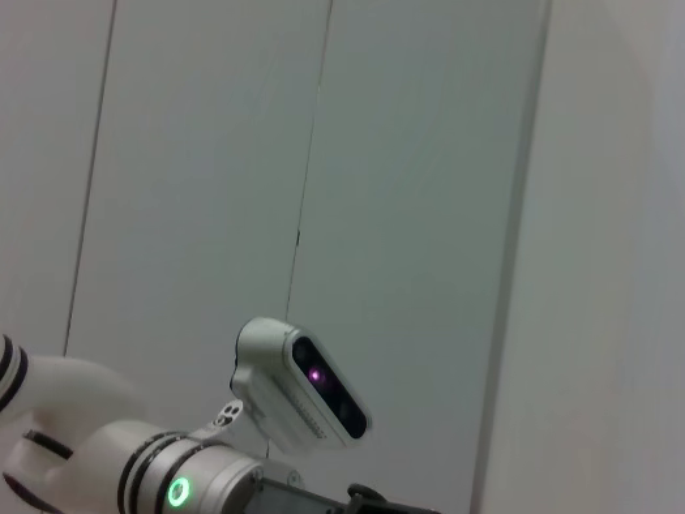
### Need depth of the spot at pixel (x=599, y=369) from the camera.
Options: 3.0 feet | 1.8 feet
3.0 feet

### Need depth of the spot at pixel (x=269, y=232) from the camera.
Options: 12.6 feet | 7.4 feet | 4.3 feet
4.3 feet

### Need depth of the spot at pixel (x=127, y=108) from the camera.
Options: 2.5 feet | 4.3 feet
4.3 feet

### Need depth of the spot at pixel (x=178, y=377) from the camera.
Options: 3.1 feet | 4.3 feet
4.3 feet

### Need depth of the spot at pixel (x=491, y=438) from the camera.
Options: 8.1 feet | 4.1 feet
4.1 feet

### Need depth of the spot at pixel (x=341, y=295) from the camera.
Options: 4.3 feet | 2.9 feet
4.3 feet

### What's the camera depth reading for the spot at pixel (x=60, y=316)?
Options: 6.7 feet | 10.4 feet | 16.2 feet | 4.3 feet
4.3 feet

